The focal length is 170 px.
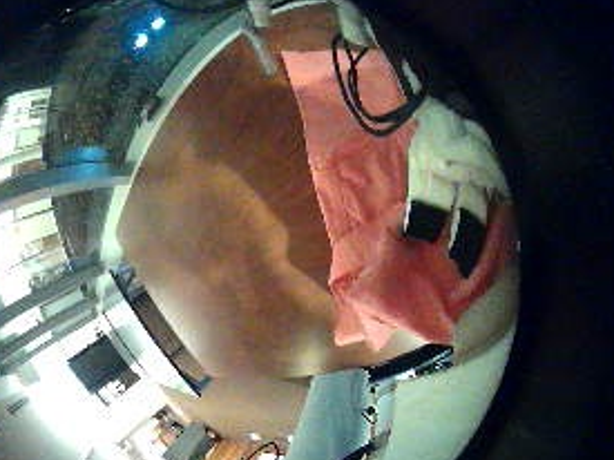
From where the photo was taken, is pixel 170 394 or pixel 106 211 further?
pixel 170 394

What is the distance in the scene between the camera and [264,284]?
0.262 meters

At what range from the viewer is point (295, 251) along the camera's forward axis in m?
0.248

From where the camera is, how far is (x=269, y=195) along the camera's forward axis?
9.39 inches

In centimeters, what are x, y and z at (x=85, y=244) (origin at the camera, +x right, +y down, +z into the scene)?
(-202.6, -2.5, 64.2)

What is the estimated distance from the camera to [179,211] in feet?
0.834

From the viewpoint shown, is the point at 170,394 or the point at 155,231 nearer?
the point at 155,231

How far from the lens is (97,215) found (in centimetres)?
60.1

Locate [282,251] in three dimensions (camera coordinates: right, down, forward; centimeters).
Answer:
(-3.5, 3.1, 25.0)

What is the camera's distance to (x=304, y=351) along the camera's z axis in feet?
0.908

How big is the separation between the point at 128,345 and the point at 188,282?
44.04 inches

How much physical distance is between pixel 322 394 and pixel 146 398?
22.145ft

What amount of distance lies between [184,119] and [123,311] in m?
0.882

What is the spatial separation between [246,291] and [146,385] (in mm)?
6984

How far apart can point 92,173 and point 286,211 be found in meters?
0.900

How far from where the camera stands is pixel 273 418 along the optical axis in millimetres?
1413

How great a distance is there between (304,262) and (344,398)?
1082 mm

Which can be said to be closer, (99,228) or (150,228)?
(150,228)

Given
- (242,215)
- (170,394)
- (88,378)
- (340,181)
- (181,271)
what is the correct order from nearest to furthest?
1. (340,181)
2. (242,215)
3. (181,271)
4. (88,378)
5. (170,394)

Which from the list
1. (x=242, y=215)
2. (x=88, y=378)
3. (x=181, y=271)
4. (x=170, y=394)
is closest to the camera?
(x=242, y=215)

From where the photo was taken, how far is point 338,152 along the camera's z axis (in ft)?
0.686

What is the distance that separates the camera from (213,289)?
27.6cm

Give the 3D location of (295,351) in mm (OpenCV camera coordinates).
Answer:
(-1, 228, 279)
